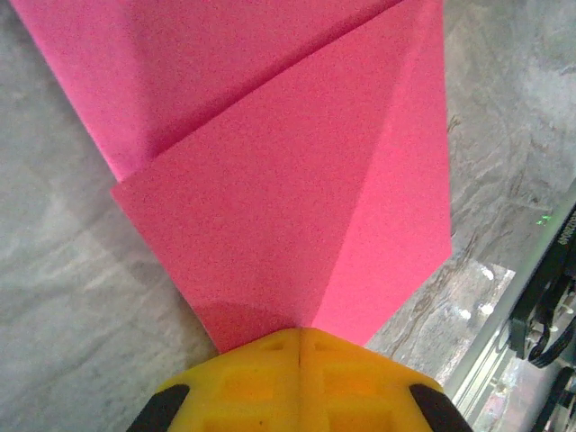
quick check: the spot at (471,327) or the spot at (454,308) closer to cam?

the spot at (454,308)

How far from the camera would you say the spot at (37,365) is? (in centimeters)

approx. 5.4 cm

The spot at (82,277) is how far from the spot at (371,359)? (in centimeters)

approx. 5.6 cm

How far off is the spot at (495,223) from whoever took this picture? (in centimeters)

approx. 17.4 cm

